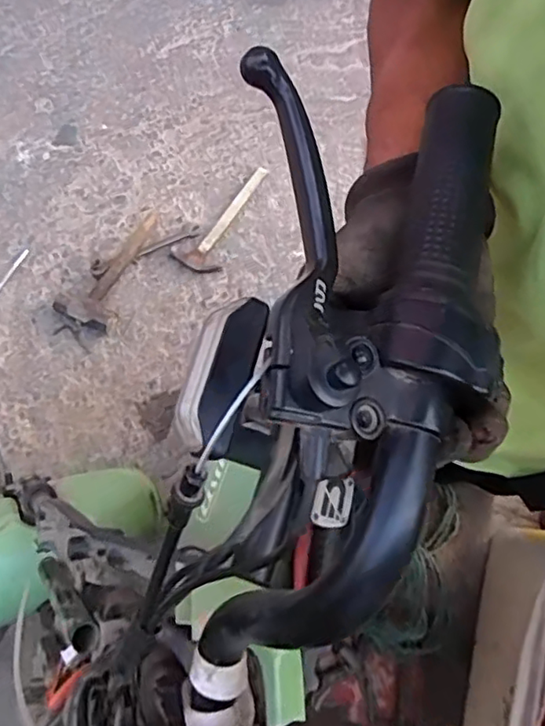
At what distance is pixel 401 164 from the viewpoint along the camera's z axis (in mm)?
284

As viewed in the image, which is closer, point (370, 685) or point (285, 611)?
point (285, 611)

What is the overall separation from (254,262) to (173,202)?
0.832 feet

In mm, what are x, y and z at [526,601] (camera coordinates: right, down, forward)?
(319, 291, 835)

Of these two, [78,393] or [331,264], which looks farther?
[78,393]

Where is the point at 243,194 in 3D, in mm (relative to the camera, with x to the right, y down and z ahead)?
(-72, -422, 1399)

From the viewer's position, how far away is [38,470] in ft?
4.167

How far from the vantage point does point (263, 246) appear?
1403mm

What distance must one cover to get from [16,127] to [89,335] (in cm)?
62.0

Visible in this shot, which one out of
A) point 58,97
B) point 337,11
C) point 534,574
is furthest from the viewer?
point 337,11

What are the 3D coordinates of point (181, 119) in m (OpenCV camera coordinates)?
(-0.241, -0.648, 1.457)

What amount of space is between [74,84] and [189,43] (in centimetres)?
34.1

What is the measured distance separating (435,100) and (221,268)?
112.2 centimetres

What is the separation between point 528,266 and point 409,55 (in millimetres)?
137

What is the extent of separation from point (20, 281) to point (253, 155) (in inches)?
25.76

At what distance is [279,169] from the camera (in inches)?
55.78

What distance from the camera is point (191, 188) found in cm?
141.3

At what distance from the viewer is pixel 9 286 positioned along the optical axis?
52.28 inches

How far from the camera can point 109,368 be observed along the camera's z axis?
1.314m

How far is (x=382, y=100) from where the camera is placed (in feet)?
1.035

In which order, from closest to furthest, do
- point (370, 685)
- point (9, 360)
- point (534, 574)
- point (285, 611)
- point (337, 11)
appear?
1. point (285, 611)
2. point (534, 574)
3. point (370, 685)
4. point (9, 360)
5. point (337, 11)

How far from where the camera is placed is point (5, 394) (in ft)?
4.220

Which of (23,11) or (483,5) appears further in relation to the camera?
(23,11)
